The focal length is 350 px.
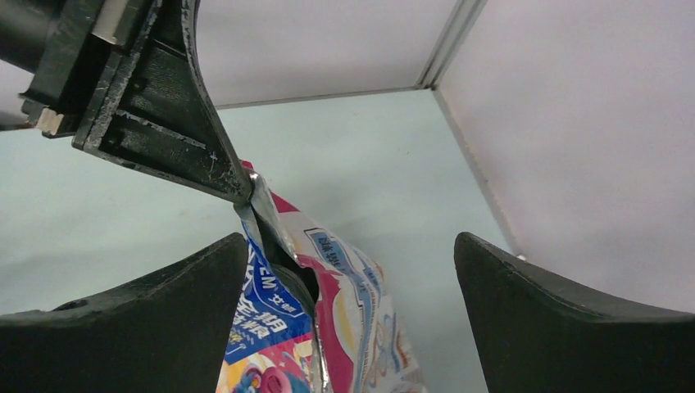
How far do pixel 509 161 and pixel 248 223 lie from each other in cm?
48.1

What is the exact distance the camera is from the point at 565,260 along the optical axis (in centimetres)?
49.9

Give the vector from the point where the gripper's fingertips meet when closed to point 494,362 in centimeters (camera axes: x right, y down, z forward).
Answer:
(4.5, 3.3, -4.1)

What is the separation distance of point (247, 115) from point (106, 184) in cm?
22.3

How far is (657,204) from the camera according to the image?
0.378 metres

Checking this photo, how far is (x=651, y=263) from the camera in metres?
0.395

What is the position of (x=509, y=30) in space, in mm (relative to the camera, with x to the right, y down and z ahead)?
(236, -247, 519)

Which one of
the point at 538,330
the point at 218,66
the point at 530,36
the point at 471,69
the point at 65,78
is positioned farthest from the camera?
the point at 471,69

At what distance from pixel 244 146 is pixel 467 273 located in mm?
475

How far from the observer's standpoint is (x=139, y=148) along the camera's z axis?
0.587ft

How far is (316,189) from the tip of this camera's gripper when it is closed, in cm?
39.2

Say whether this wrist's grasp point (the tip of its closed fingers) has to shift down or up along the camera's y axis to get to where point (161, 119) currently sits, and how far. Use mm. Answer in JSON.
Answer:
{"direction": "up", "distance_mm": 58}

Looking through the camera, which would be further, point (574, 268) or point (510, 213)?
point (510, 213)

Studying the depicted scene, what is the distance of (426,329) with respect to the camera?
0.474 m

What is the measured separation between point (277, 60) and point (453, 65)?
0.319 metres

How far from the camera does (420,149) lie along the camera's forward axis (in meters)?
0.615

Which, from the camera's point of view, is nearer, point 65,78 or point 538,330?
point 538,330

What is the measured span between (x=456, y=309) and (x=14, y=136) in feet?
2.157

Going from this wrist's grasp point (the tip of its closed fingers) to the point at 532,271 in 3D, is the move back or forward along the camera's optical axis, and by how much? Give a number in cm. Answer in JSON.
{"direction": "back", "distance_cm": 5.2}

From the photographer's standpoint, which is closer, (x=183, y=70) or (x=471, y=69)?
(x=183, y=70)

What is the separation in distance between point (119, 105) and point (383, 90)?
597 mm

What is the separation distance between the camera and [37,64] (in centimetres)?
15.2

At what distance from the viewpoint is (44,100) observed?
144 mm

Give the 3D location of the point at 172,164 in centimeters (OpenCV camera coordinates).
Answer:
(-9.5, -1.8, 18.7)

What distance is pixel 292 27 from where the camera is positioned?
0.522 m

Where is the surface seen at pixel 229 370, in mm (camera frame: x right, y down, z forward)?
(-98, 141, 284)

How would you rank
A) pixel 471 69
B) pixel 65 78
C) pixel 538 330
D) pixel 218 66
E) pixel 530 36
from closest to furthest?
pixel 538 330 < pixel 65 78 < pixel 530 36 < pixel 218 66 < pixel 471 69
